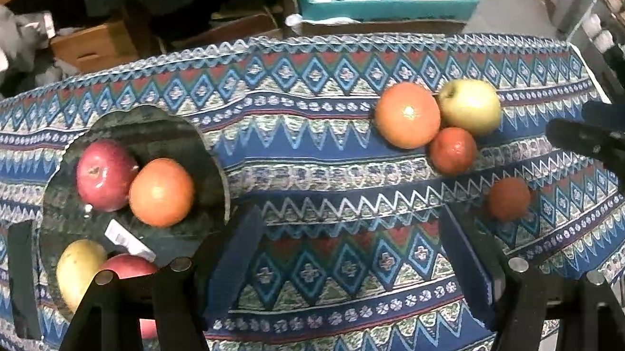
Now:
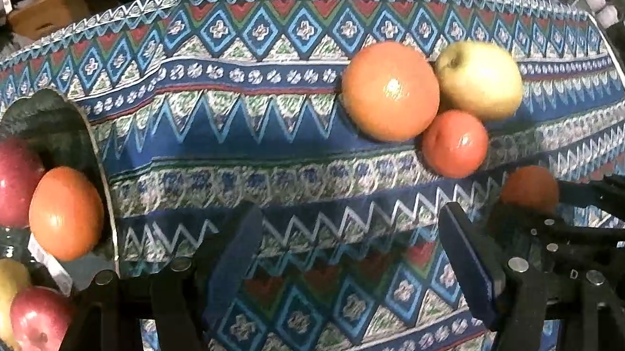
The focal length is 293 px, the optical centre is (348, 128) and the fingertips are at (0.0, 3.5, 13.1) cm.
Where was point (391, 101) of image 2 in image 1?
[407, 123]
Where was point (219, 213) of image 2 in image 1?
[296, 194]
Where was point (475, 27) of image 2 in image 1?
[470, 67]
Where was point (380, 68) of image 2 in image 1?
[399, 101]
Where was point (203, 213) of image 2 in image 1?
[285, 193]
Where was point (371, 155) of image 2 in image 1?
[395, 160]
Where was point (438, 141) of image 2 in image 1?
[440, 149]
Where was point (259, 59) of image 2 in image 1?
[316, 94]
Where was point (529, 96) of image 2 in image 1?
[514, 117]
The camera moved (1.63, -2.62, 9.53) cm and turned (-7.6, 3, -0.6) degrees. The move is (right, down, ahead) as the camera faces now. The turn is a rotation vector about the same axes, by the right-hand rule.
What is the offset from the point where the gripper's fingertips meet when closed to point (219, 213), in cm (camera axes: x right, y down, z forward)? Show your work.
Match in image 1: (296, 194)
Lens distortion: too large to triangulate
Depth ≈ 15.4 cm
Right of the camera ≈ -7.5 cm
Down from the camera ≈ 5.0 cm
Offset = (right, down, depth) - fingertips = (-7.5, 5.0, 15.4) - (0.0, 3.5, 13.1) = (-7.5, 1.5, 2.3) cm
Would the fingertips close on that exact spot? no
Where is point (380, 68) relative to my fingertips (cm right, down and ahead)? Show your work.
Match in image 1: (399, 101)
Lens distortion: small
Without the rotation = (399, 101) rotated by (7.6, -3, 0.6) degrees = (385, 62)
Disparity in y = 62 - 68 = -6 px, too small to triangulate
Depth ≈ 17.1 cm
Right of the camera = (x - centre x) · depth / focal length = (380 - 348) · 17.1 / 293 = 1.9 cm
Down from the camera = (y - centre y) · depth / focal length = (68 - 128) · 17.1 / 293 = -3.5 cm
Offset = (right, down, depth) - fingertips = (1.9, -3.5, 17.1) - (0.0, 3.5, 13.1) = (1.9, -7.0, 4.0) cm
Would the fingertips close on that exact spot? no
